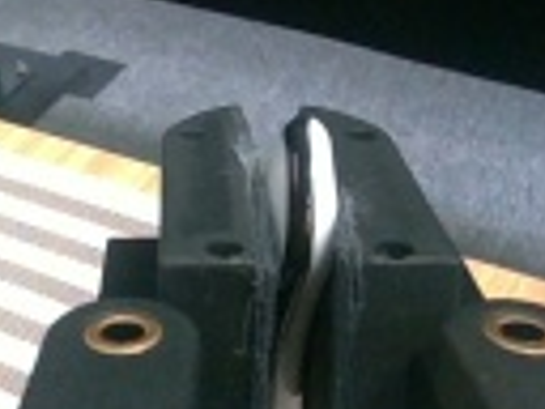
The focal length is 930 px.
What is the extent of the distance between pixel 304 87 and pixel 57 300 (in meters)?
1.171

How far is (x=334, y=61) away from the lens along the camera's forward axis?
5.117 feet

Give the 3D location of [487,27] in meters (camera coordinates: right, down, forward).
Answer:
(0.276, -0.231, 1.227)

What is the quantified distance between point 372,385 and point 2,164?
0.373 m

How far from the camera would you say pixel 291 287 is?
3.68 inches

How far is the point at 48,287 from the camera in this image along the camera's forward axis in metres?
0.369

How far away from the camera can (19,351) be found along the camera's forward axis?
34.5 centimetres

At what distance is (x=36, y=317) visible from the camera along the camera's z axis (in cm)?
35.7

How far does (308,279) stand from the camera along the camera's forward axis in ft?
0.300

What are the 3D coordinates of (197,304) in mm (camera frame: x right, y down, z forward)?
(-7, 9, 80)

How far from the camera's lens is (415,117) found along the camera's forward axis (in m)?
1.449

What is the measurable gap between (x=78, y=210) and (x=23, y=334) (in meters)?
0.072

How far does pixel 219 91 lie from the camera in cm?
149.5

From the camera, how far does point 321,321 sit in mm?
89

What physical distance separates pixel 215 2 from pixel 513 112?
1.601 ft

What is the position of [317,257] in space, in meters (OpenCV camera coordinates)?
(0.004, 0.005, 0.090)

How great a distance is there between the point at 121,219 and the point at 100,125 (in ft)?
3.402
